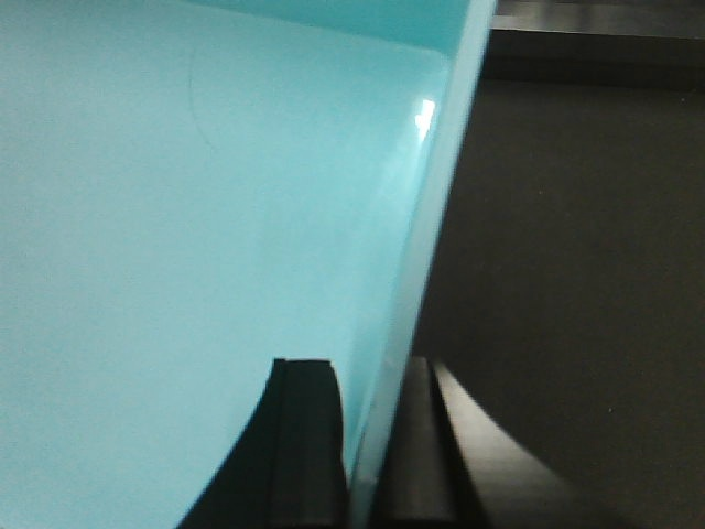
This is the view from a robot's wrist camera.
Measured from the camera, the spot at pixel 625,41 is 28 in away.
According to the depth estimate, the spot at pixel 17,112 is 8 in from the camera.
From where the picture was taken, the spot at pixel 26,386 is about 8 in away.
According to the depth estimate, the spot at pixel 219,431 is 7 in from the camera.
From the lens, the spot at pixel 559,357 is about 20 in away.
